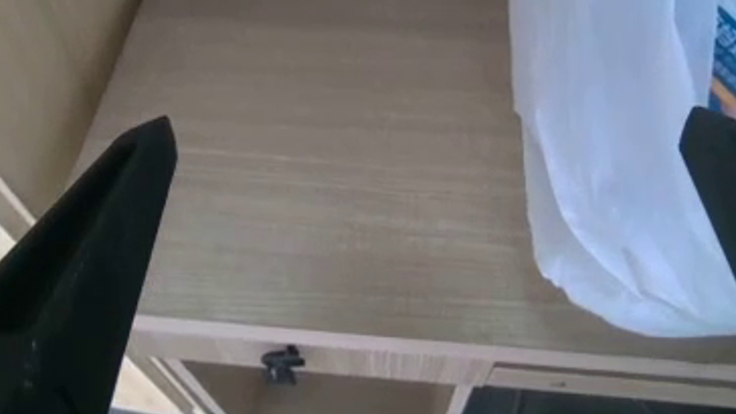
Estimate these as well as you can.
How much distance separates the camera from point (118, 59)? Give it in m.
0.584 metres.

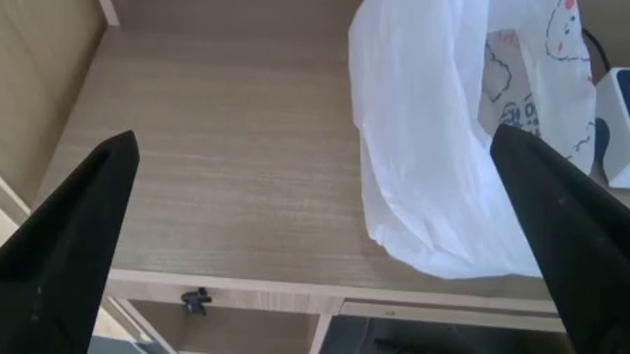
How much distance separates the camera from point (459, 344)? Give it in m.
1.119 metres.

